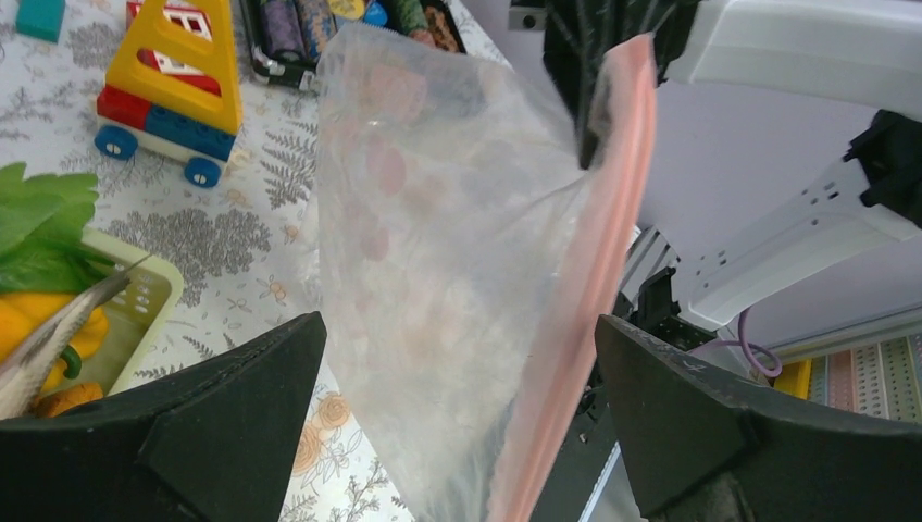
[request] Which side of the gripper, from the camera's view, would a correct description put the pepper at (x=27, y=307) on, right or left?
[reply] left
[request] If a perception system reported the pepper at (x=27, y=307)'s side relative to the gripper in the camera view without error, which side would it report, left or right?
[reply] left
